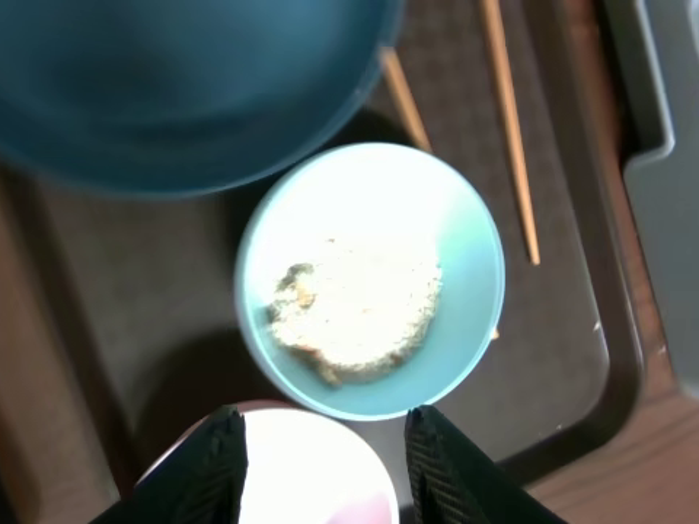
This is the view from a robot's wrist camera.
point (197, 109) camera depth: 22.1 centimetres
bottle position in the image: not in frame
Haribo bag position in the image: not in this picture
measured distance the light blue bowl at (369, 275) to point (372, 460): 8.5 centimetres
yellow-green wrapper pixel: no yellow-green wrapper in this image
